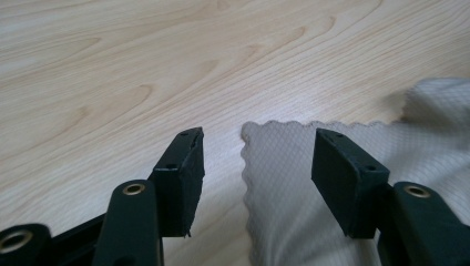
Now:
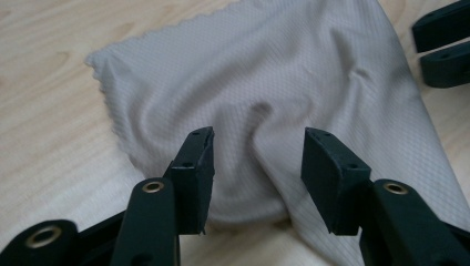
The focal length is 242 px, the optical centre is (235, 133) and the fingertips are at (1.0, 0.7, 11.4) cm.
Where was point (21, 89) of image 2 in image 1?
[104, 121]
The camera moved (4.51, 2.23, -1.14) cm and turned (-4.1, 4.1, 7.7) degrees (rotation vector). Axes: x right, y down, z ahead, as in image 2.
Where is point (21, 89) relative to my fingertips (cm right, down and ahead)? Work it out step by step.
In image 1: (104, 121)
Lens distortion: small
Without the rotation = (104, 121) rotated by (4.1, -4.1, -7.7) degrees = (79, 122)
Disparity in x = 79 - 21 = 58 px
Pixels from centre = 79 - 235 = -156 px
Depth = (focal length · move right - pixels from centre · move ahead) / disparity = (242 · 4.51 - (-156) · (-1.14)) / 58 = (1091.42 - 177.84) / 58 = 913.58 / 58 = 15.8 cm
Right of the camera = (x - centre x) · depth / focal length = (21 - 235) · 15.8 / 242 = -14.0 cm
Down from the camera = (y - centre y) · depth / focal length = (89 - 133) · 15.8 / 242 = -2.9 cm
From the fingertips = (right, down, depth) - fingertips = (-14.0, -2.9, 15.8) - (1.0, 0.7, 11.4) = (-15.0, -3.6, 4.4) cm
If I closed now, would that point be between the fingertips? no
